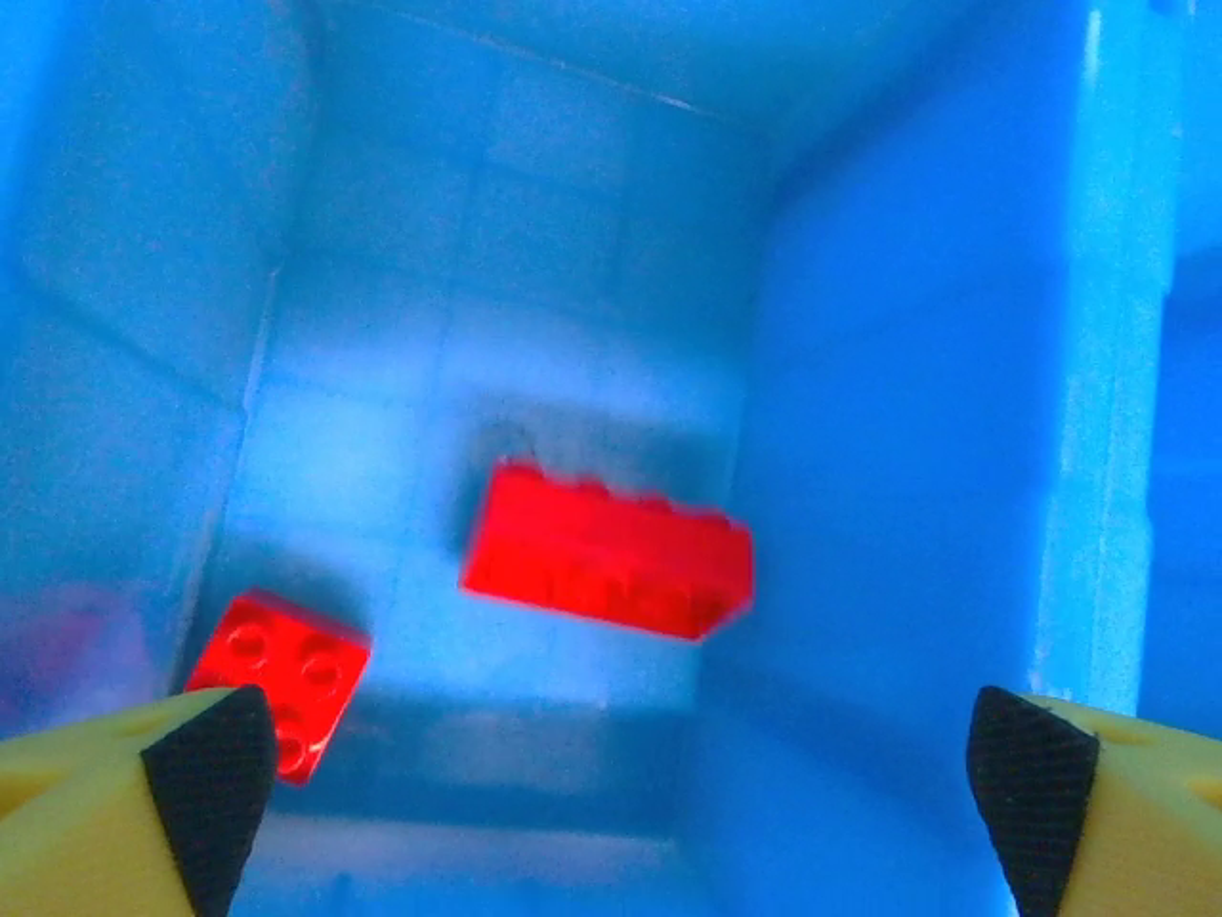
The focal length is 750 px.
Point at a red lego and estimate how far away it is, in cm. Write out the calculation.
Location: (273, 644)
Opposite edges: (207, 650), (339, 716)
Apparent size = sqrt((339 - 207)^2 + (716 - 650)^2) = 148 px
Actual size: about 3.1 cm
Distance = focal length * actual size / apparent size = 750 * 3.1 / 148 = 15.7 cm
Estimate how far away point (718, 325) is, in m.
0.212
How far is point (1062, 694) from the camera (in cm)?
10.4
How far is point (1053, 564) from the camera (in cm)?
10.5
